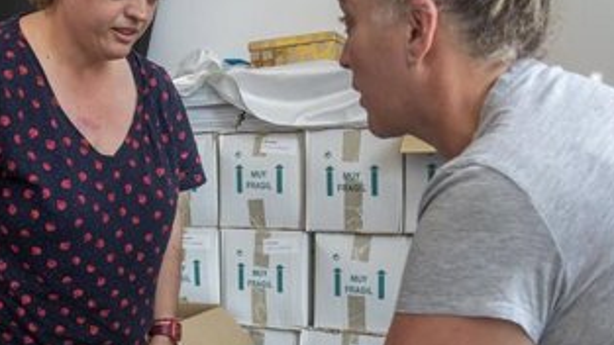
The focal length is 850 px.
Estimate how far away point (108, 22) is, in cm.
150.8
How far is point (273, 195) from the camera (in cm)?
240.3
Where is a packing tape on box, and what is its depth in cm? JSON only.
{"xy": [354, 195], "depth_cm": 228.7}
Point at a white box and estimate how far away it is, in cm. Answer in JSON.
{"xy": [354, 181], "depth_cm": 228.0}
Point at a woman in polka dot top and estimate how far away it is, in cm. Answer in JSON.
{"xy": [44, 247], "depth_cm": 152.4}
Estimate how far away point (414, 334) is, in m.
1.050
